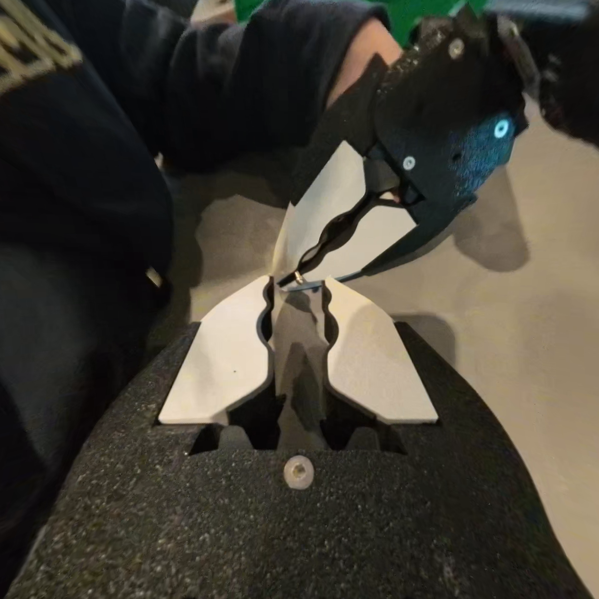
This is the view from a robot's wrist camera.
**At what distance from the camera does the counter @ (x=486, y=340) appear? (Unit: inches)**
5.6 inches, roughly.

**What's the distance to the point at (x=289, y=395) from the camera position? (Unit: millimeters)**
Roughly 149 millimeters from the viewpoint.

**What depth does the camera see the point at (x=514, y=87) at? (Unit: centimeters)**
Approximately 11.0 centimeters.

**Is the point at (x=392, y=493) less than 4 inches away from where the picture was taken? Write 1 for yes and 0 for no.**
1

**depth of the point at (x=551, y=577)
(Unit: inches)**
It's 1.6 inches away.

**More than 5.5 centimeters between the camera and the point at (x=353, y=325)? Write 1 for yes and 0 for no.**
1

